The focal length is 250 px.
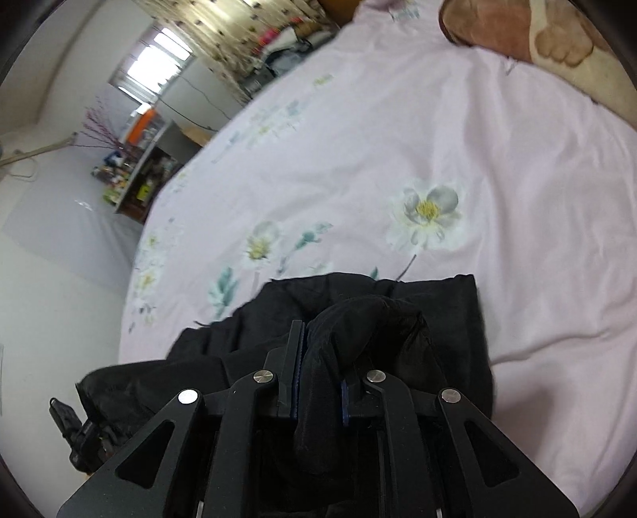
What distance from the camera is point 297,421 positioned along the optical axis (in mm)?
65

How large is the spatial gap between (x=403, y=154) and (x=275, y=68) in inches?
53.64

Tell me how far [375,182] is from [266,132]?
1.462 ft

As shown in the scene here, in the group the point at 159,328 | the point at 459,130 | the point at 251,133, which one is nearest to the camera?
the point at 459,130

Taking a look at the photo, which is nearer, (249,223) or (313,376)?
(313,376)

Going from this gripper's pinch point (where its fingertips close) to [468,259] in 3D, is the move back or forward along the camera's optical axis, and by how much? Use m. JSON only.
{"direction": "forward", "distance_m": 0.079}

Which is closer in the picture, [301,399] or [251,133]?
[301,399]

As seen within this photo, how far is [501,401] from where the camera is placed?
14.4 cm

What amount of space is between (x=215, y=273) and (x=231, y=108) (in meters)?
1.679

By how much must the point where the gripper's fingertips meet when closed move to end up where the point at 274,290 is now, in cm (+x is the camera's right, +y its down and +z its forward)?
(-4.7, -1.2, 13.7)

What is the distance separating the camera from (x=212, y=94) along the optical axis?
1380mm

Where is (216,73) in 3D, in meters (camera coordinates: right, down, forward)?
(-0.676, -1.321, 1.185)

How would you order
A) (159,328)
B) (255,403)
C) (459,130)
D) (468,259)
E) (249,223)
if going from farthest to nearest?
(159,328) → (249,223) → (459,130) → (468,259) → (255,403)

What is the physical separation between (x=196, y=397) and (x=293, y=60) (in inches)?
62.28

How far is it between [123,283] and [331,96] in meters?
1.631

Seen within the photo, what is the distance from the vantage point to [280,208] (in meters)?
0.420

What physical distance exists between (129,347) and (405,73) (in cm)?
102.8

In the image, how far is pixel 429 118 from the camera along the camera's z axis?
295mm

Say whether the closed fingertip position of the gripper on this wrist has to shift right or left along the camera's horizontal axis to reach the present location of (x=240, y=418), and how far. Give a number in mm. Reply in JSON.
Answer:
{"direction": "left", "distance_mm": 22}

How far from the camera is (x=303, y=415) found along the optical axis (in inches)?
2.65

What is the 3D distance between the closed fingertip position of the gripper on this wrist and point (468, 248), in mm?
181

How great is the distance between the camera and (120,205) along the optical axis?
142.8 centimetres

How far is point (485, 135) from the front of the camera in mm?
227

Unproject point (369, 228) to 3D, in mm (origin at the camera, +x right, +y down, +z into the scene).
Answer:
(66, -48, 296)

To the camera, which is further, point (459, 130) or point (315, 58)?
point (315, 58)

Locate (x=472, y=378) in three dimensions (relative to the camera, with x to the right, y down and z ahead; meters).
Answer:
(0.113, 0.080, 0.139)

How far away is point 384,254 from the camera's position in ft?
0.890
